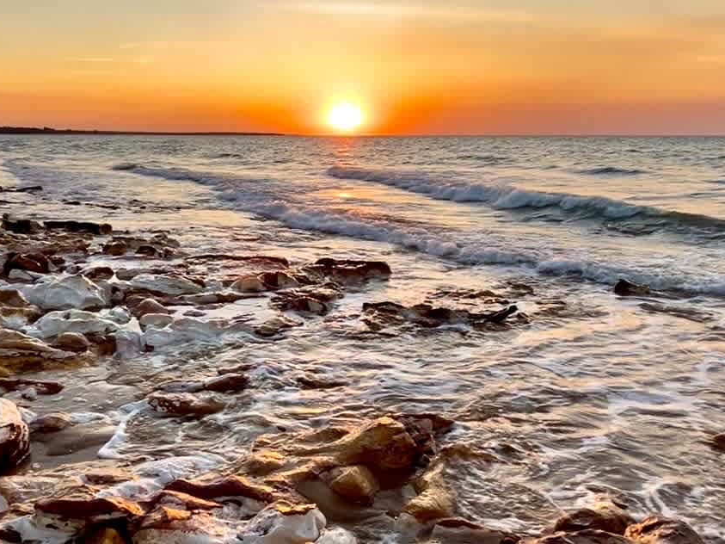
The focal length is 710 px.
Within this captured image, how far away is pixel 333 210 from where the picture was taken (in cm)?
1714

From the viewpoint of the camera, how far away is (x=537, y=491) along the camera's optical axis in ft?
11.8

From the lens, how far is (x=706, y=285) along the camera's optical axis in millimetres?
8807

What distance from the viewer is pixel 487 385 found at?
515 cm

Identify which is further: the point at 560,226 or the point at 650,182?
the point at 650,182

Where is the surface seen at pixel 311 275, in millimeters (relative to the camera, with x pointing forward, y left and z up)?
(9017, 649, -38)

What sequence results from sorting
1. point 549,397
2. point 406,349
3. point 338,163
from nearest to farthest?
point 549,397
point 406,349
point 338,163

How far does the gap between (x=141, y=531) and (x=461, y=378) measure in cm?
310

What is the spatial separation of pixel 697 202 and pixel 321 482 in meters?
16.8

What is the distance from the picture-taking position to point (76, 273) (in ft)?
26.9

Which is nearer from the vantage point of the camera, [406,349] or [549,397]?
[549,397]

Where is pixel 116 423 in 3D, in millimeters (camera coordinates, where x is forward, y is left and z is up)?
(4250, 1490, -914)

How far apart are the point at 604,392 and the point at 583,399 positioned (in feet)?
0.80

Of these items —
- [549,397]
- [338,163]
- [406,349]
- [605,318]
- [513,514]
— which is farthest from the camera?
[338,163]

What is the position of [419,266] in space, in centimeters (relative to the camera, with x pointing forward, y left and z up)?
(1046, -83, 8)

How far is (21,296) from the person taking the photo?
6.64m

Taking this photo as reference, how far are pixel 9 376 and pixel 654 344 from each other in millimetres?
5271

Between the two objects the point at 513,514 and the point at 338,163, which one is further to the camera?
the point at 338,163

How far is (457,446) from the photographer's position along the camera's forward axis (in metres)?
3.99

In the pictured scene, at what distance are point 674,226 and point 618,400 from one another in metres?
10.5

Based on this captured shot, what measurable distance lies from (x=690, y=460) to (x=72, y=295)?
18.1 feet

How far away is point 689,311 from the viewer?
7.69m

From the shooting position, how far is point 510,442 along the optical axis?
4.15 m
